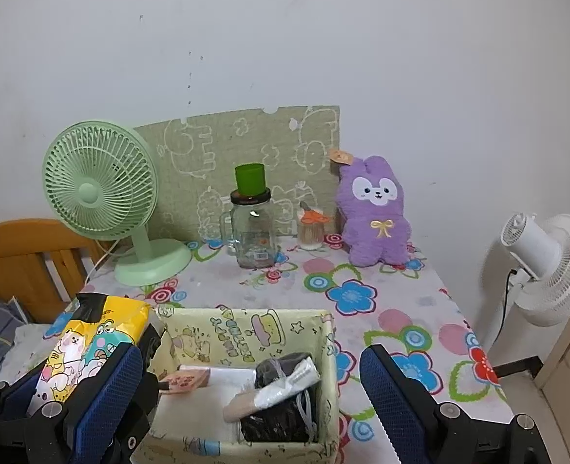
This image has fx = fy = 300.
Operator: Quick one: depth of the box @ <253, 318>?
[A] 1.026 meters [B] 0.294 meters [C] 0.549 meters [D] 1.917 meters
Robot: B
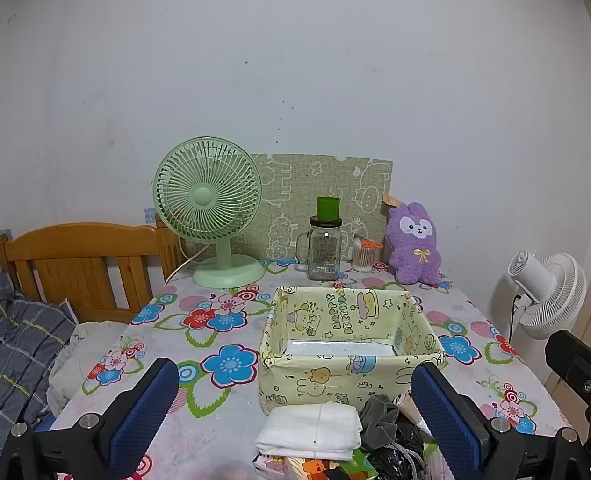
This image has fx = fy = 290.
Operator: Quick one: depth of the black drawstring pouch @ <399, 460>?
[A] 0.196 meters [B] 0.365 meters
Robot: A
